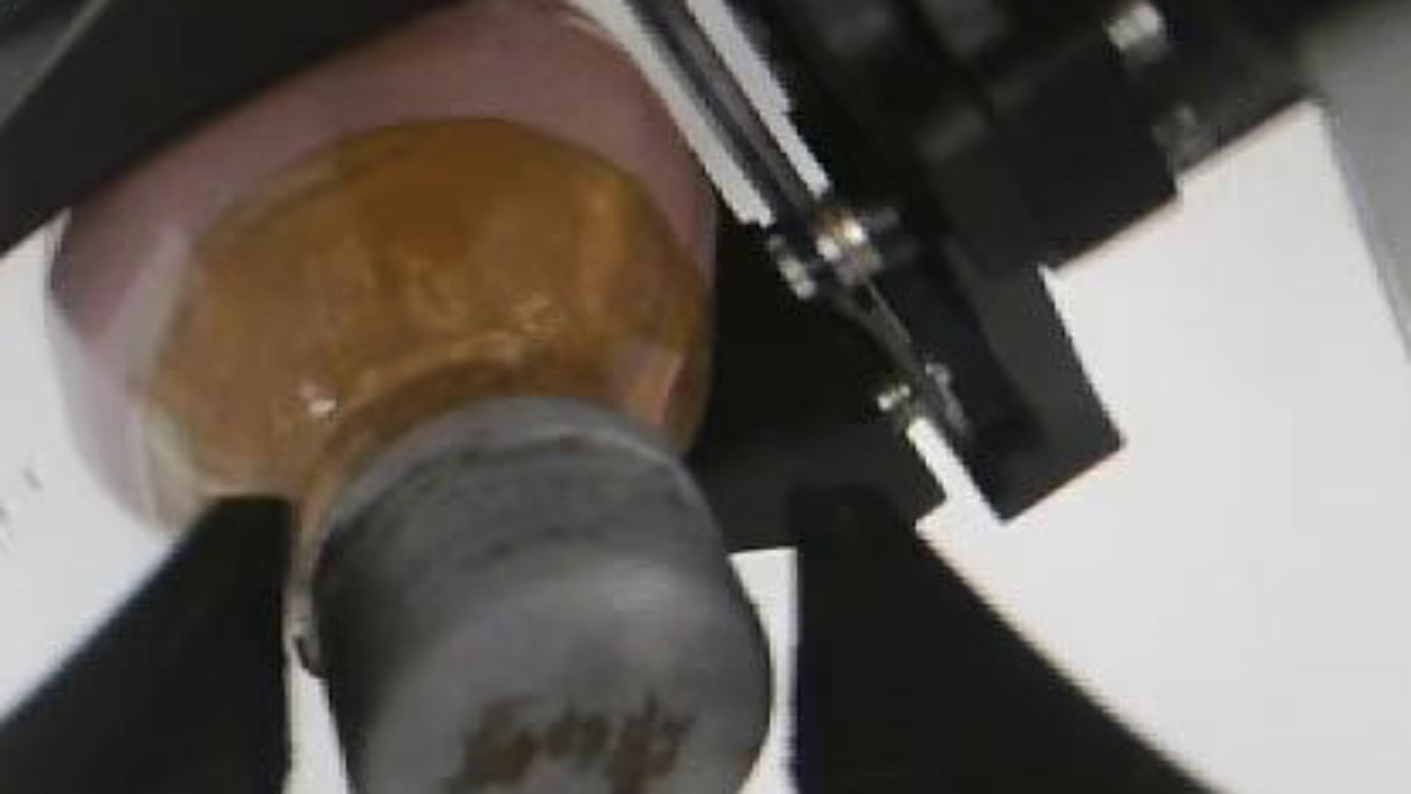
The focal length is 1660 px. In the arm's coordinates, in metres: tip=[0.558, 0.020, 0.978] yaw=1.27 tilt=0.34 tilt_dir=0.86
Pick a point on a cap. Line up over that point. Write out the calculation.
Cap: pixel (534, 666)
Going straight down, the gripper lands at: (551, 629)
Error right in the image ≈ -0.005 m
Error up in the image ≈ 0.009 m, after correcting for the viewing angle (in raw pixels, the point is below the landing spot)
Image right, in the arm's axes = (cos(yaw), sin(yaw)) = (cos(1.27), sin(1.27)) = (0.296, 0.955)
Image up, in the arm's axes = (-sin(yaw), cos(yaw)) = (-0.955, 0.296)
Move = error right × image right + error up × image up = -0.005 × (0.296, 0.955) + 0.009 × (-0.955, 0.296) = (-0.010, -0.002) m
Goal = tip + move = (0.558, 0.020) + (-0.010, -0.002) = (0.548, 0.018) m
Length of the move = √((-0.010)² + (-0.002)²) = 0.010 m
Lined up before the move (within 0.02 m)? 0.010 < 0.02, so yes
